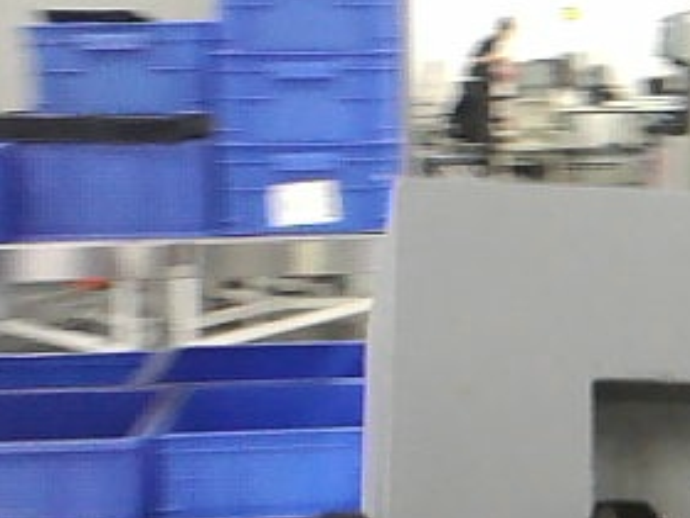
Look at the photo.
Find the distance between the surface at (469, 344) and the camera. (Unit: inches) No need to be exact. Roughly 5 in
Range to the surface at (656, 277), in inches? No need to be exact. Roughly 5 in
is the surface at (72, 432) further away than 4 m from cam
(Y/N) N
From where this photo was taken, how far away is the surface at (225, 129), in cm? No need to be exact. Roughly 212 cm
